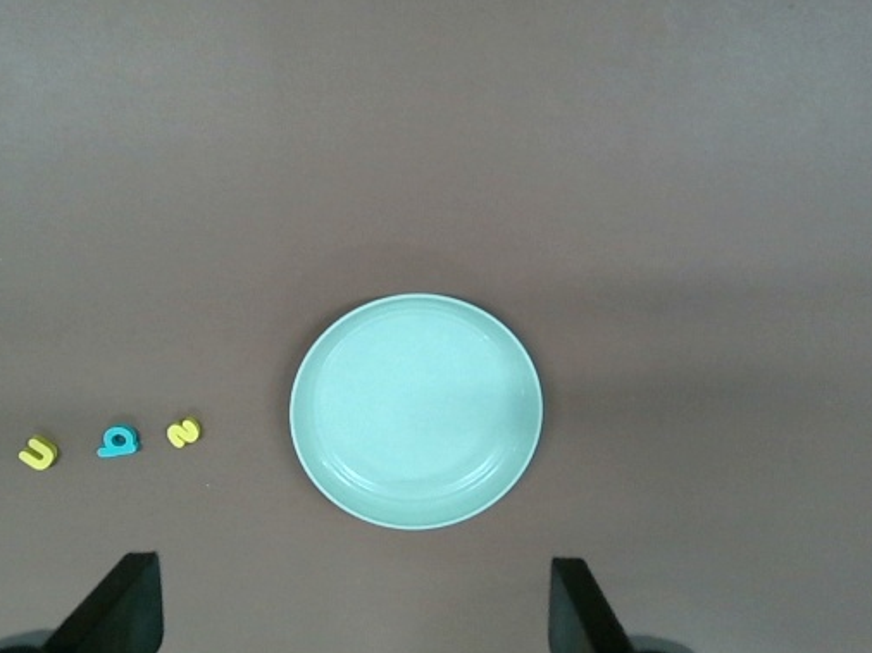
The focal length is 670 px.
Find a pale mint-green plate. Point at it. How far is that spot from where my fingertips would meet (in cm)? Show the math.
Where the fingertips would meet: at (361, 572), depth ≈ 16.4 cm
Pale mint-green plate: at (414, 397), depth ≈ 54.4 cm
Forward = object depth - fingertip depth = 54.4 - 16.4 = 38.0 cm
Right of the fingertips ≈ 1.8 cm
Down from the fingertips ≈ -0.5 cm
Total distance = √(forward² + right² + down²) = √(38.0² + 1.8² + (-0.5)²) = 38.0 cm
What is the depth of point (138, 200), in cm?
49.8
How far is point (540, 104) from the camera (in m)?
0.49
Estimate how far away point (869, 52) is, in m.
0.49
